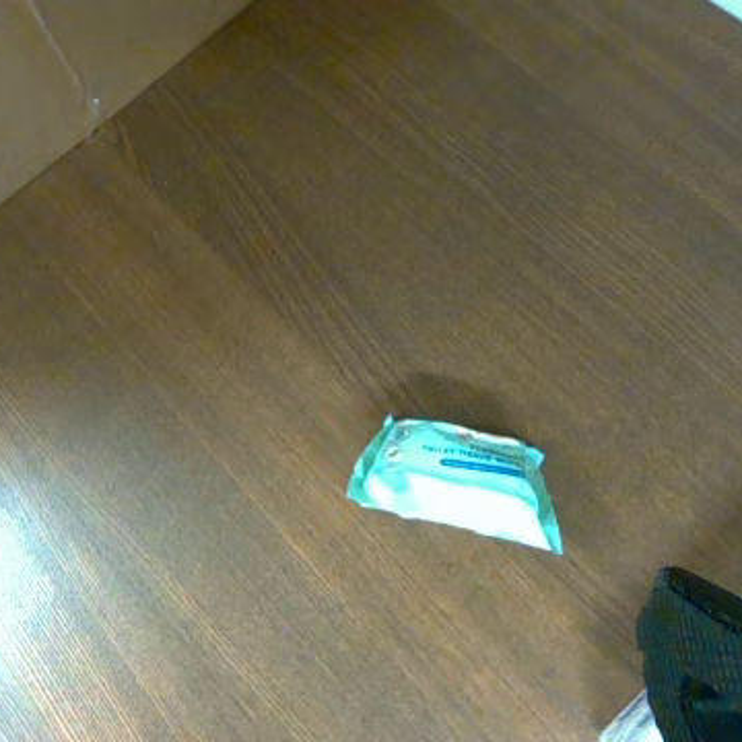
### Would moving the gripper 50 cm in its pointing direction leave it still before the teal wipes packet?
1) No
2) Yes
1) No

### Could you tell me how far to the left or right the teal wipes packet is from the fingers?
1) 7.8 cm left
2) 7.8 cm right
2) 7.8 cm right

